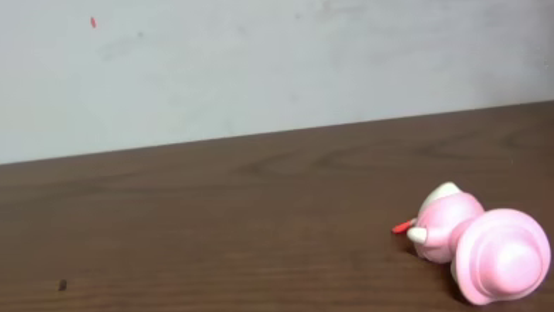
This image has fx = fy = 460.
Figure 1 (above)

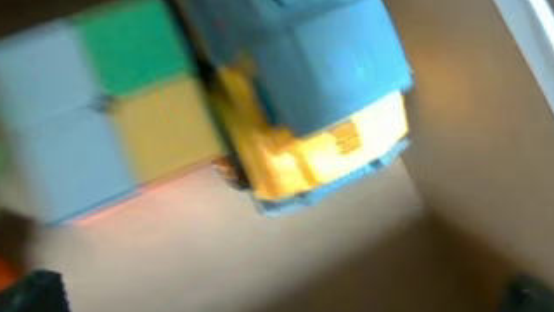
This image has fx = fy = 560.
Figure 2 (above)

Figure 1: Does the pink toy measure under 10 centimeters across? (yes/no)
yes

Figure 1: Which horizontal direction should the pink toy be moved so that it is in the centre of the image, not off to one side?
left

